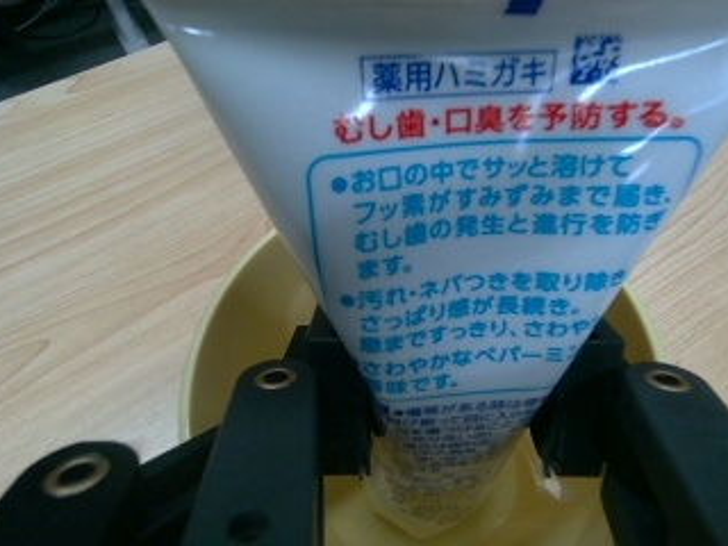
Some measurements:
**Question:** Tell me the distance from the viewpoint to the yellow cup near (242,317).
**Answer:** approximately 8.6 centimetres

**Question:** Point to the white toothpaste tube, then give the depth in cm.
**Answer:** (481,194), 4.8 centimetres

